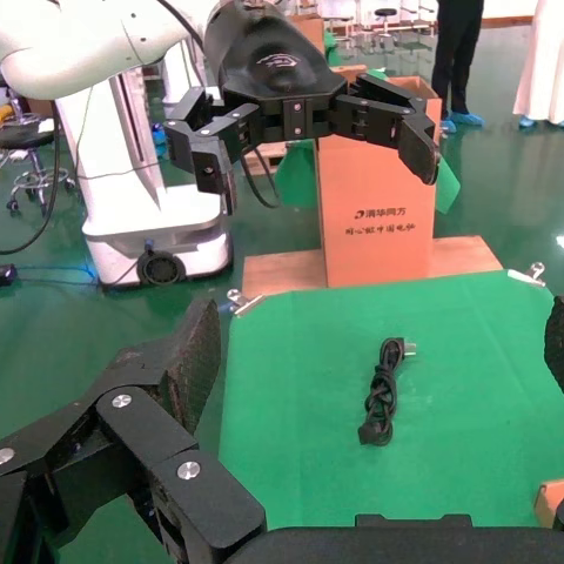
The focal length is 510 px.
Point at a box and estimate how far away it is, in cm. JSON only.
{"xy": [376, 200], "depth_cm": 185.4}
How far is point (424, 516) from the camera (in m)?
0.596
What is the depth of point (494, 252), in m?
2.283
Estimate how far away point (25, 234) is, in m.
2.768
